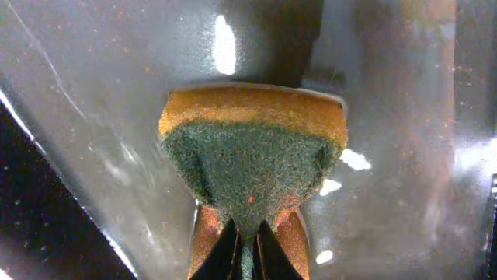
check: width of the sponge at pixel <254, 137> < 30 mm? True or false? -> False.
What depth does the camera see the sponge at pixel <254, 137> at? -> 87 mm, roughly.
